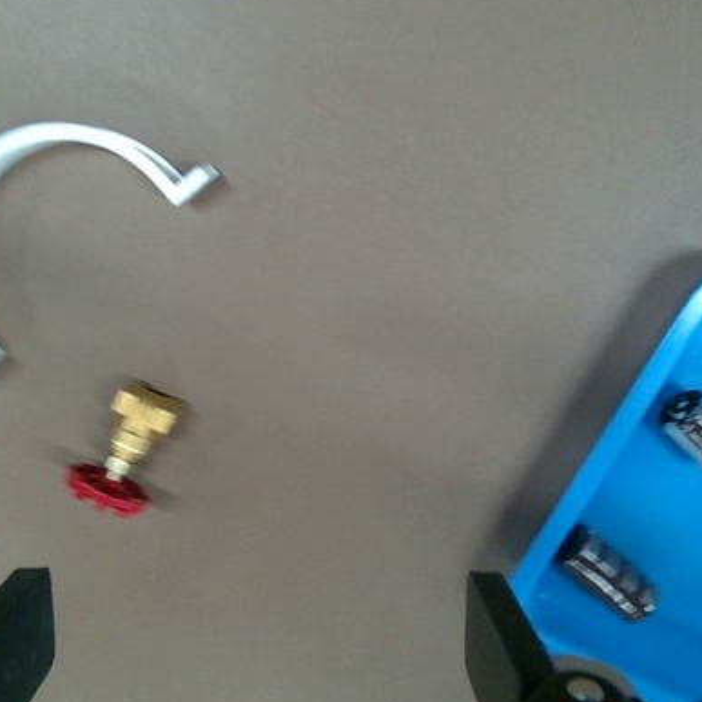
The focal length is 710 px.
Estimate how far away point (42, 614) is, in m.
0.147
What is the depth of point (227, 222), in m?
0.410
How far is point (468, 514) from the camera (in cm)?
44.5
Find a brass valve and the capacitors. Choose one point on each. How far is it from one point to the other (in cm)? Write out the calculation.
Brass valve: at (131, 445), depth ≈ 41.5 cm
Capacitors: at (610, 574), depth ≈ 41.6 cm
Offset in the image plane ≈ 29.4 cm
Depth offset = 41.6 - 41.5 = 0.1 cm
Total distance = √(offset in the image plane² + depth offset²) = √(29.4² + 0.1²) = 29.4 cm
